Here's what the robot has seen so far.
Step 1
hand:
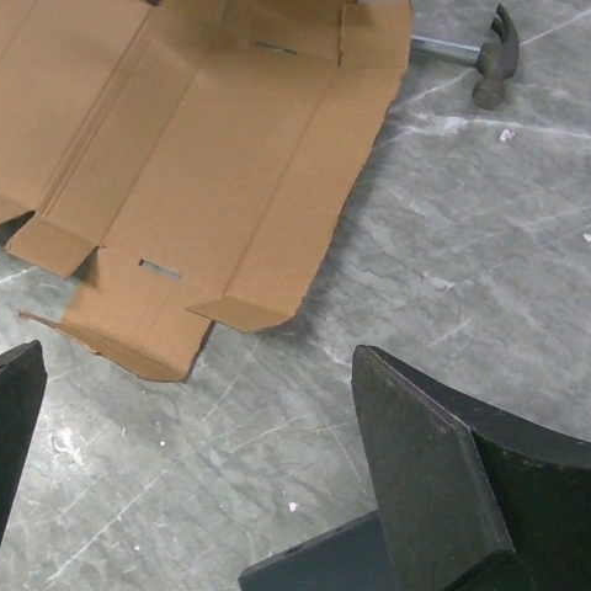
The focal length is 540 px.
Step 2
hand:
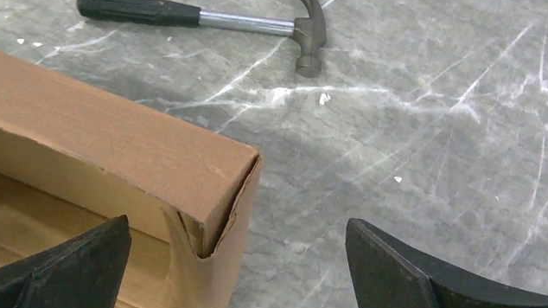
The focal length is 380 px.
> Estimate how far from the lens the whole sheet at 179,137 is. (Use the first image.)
36.1 cm.
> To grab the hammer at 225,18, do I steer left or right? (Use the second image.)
Left.
